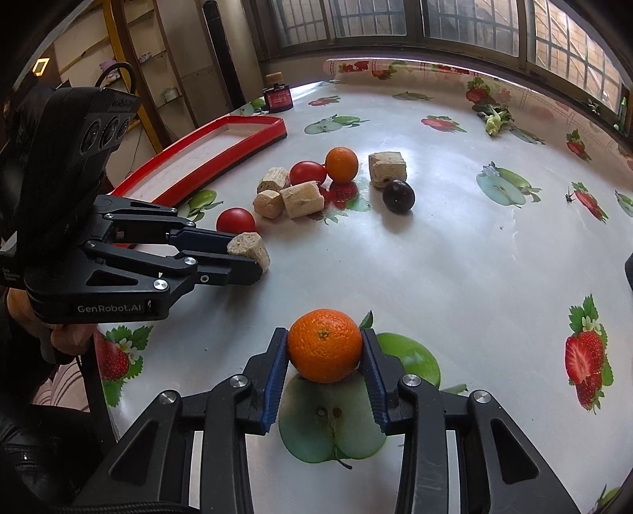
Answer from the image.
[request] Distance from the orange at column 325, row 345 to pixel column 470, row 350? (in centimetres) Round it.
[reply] 9cm
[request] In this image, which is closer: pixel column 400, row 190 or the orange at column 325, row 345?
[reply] the orange at column 325, row 345
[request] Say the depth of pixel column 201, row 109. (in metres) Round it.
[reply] 1.60m
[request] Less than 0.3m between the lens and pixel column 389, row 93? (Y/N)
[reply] N
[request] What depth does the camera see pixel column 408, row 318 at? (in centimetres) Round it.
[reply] 14cm
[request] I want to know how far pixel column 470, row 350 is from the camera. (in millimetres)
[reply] 117mm
